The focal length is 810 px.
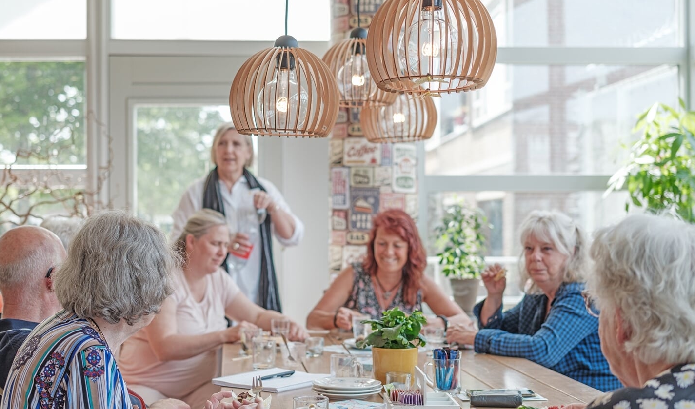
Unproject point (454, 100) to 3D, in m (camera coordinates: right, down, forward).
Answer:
(0.67, -0.65, 5.07)

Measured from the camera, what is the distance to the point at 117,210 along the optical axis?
1.64 m

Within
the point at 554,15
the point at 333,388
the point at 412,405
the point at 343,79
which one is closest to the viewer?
the point at 412,405

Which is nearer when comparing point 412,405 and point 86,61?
point 412,405

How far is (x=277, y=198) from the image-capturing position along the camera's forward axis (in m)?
4.25

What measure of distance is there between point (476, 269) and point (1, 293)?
3.24 meters

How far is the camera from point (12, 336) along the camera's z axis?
1.87 metres

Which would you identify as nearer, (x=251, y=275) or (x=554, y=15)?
(x=251, y=275)

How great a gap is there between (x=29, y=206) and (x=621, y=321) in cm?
422

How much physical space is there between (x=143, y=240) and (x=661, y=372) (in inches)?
38.0

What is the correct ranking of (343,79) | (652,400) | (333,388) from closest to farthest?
(652,400) → (333,388) → (343,79)

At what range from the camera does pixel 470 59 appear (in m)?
2.21

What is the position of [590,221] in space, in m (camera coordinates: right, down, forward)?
(1.52, 0.11, 5.10)

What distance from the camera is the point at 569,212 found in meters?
5.10

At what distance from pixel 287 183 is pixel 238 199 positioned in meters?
0.72

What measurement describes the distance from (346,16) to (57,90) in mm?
1801

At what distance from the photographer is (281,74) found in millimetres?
2546

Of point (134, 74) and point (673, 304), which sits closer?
point (673, 304)

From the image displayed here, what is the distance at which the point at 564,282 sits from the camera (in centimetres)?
294

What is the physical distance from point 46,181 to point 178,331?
1883mm

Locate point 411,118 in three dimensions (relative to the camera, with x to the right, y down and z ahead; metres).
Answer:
(0.26, -0.35, 3.30)

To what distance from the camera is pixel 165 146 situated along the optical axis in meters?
4.86

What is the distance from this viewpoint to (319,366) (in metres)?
2.66
